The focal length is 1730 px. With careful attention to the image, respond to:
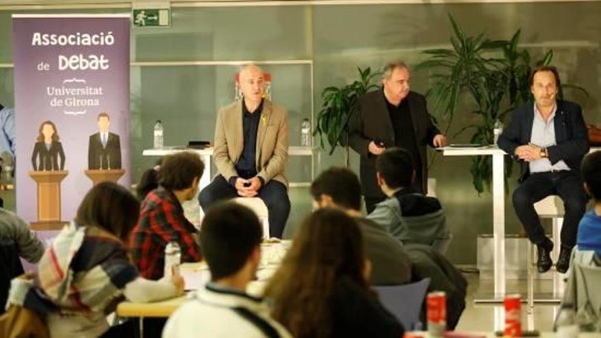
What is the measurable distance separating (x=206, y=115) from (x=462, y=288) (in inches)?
310

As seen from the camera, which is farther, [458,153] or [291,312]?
[458,153]

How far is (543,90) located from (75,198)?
3.55 metres

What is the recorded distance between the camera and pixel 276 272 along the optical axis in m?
4.93

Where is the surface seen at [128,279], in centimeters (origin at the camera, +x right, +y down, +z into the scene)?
(-66, 42, 663)

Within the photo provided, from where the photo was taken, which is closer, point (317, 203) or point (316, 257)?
point (316, 257)

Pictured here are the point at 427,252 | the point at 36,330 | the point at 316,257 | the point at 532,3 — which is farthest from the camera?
the point at 532,3

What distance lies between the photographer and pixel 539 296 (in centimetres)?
1288

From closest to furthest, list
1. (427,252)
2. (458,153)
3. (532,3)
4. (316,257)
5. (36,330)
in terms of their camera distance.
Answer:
(316,257) < (36,330) < (427,252) < (458,153) < (532,3)

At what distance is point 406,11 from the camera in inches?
597

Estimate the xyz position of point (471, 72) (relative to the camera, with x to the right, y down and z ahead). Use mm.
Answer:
(1417, -798, 14361)

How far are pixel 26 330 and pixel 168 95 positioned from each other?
356 inches

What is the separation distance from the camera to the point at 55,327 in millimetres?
6664

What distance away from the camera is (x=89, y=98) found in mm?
12867

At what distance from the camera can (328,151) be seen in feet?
50.1

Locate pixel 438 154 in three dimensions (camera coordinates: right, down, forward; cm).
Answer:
(122, -13, 1528)

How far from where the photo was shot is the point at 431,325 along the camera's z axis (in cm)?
543

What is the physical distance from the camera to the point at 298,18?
15262 mm

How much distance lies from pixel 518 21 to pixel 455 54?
0.89 m

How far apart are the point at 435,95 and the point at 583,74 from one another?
1305 mm

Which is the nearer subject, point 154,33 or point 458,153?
point 458,153

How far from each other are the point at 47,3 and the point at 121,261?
29.4 feet

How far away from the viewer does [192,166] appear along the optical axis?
835 cm
